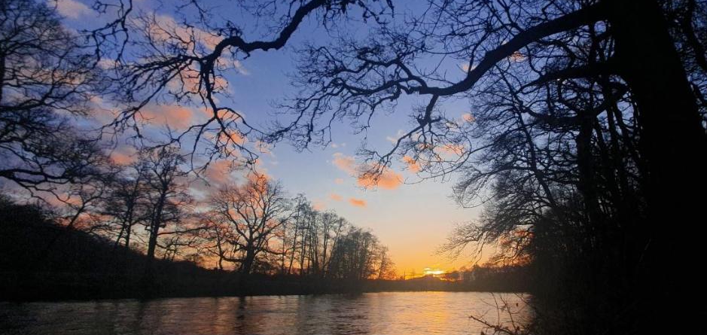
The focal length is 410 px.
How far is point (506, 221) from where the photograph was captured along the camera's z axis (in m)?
18.0

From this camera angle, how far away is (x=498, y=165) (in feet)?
46.3

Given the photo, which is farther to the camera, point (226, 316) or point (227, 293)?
point (227, 293)

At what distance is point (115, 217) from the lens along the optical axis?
2783 centimetres

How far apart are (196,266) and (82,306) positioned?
21.1 m

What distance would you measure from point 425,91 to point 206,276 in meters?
31.1

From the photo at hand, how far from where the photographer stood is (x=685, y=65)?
18.0ft

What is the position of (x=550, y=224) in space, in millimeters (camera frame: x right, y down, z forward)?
(2705, 778, 5304)

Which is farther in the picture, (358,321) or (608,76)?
(358,321)

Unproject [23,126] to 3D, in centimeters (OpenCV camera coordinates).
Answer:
(-1022, -126, 1393)

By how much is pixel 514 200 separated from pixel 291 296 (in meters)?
19.7

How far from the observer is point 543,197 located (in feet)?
48.4

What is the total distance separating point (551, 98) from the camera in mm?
5894

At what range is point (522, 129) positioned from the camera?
930cm

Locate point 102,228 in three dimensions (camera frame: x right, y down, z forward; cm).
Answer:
(-1265, 316, 2204)

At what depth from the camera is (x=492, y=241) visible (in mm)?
19129

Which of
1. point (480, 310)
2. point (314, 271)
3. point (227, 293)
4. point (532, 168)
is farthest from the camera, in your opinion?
point (314, 271)

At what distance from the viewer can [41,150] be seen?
46.6ft

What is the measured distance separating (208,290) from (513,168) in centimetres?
2259

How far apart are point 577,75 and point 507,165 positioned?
33.9ft

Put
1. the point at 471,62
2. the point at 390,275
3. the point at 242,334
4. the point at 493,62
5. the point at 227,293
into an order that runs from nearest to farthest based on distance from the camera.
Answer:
the point at 493,62 < the point at 471,62 < the point at 242,334 < the point at 227,293 < the point at 390,275

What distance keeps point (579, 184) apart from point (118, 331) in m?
9.78
